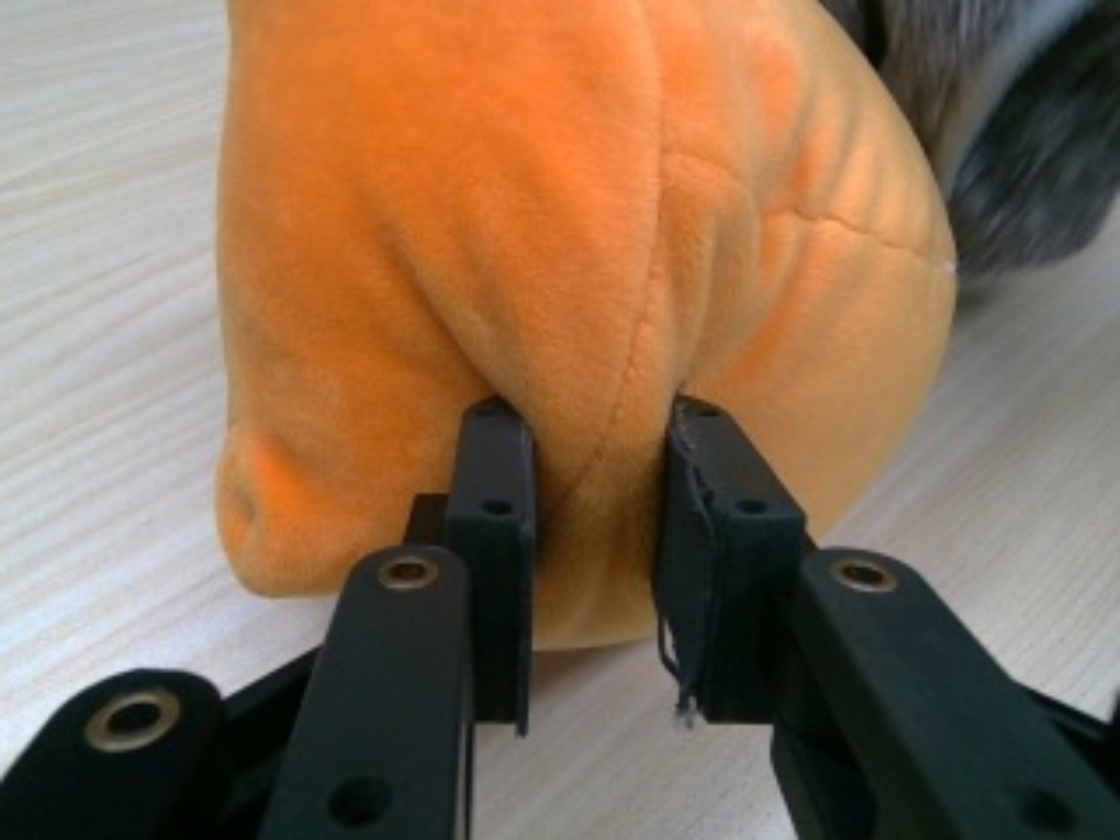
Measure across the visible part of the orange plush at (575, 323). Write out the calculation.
Real size: about 11.3 cm
Edges: (225, 323), (946, 323)
Size in the image = 946 - 225 = 721 px
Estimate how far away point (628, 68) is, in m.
0.084
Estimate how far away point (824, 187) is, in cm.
10.9
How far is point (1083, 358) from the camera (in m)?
0.224
